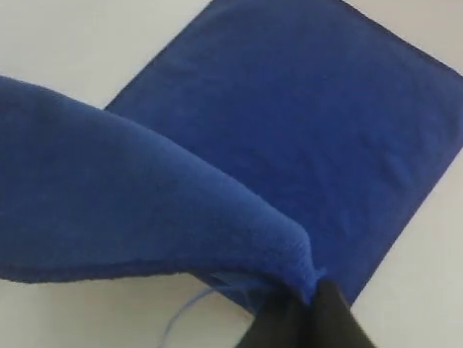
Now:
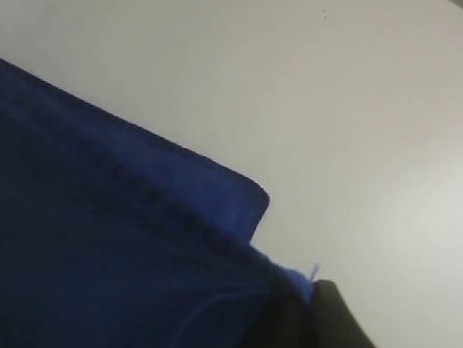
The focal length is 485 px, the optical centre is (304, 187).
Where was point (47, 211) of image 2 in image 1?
[360, 88]
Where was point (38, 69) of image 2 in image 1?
[360, 10]
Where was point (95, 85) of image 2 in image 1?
[391, 21]
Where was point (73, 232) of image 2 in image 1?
[373, 102]
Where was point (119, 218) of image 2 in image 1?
[400, 99]
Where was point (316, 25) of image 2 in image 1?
out of view
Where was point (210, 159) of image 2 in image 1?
[458, 73]
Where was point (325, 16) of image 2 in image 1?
out of view
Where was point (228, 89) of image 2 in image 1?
out of view
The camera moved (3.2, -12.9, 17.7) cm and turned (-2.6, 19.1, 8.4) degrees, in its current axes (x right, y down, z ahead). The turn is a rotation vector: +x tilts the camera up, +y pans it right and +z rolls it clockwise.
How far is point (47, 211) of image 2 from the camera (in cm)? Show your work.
Match in image 1: (360, 88)
Lens distortion: small
Corrected for the turn = (360, 88) rotated by (2.6, -19.1, -8.4) degrees = (179, 67)
Parallax in y = 67 - 211 = -144 px
Pixels from centre = 67 - 187 = -120 px
Depth = (focal length * move down - pixels from centre * move ahead) / parallax = (485 * (-12.9) - (-120) * 17.7) / (-144) = (-6256.5 - (-2124)) / (-144) = -4132.5 / (-144) = 28.7 cm
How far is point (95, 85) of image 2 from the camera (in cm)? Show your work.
Match in image 1: (391, 21)
Lens distortion: small
Corrected for the turn = (391, 21) rotated by (2.6, -19.1, -8.4) degrees = (201, -4)
Parallax in x = 201 - 95 = 106 px
Pixels from centre = 201 - 304 = -103 px
Depth = (focal length * move right - pixels from centre * move ahead) / parallax = (485 * 3.2 - (-103) * 17.7) / 106 = (1552 - (-1823.1)) / 106 = 3375.1 / 106 = 31.8 cm
